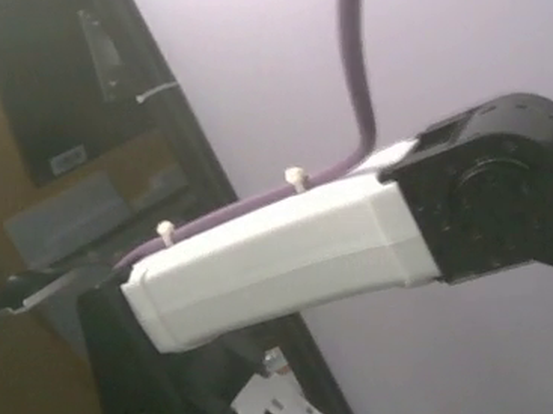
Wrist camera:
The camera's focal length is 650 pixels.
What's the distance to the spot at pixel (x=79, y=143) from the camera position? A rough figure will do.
Looking through the camera, the spot at pixel (x=79, y=143) is about 76 cm away.
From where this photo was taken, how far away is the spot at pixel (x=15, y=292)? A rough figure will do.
The spot at pixel (x=15, y=292) sits 74 cm from the camera.
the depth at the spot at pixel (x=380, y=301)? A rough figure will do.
The distance between the lens and the spot at pixel (x=380, y=301) is 70 cm.
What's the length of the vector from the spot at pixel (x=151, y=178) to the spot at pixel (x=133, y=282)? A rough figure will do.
Taking depth into account, the spot at pixel (x=151, y=178) and the spot at pixel (x=133, y=282) are 285 cm apart.
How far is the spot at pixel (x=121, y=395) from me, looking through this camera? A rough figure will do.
The distance between the lens and the spot at pixel (x=121, y=395) is 39 cm.
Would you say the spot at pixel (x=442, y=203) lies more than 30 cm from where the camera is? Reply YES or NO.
NO
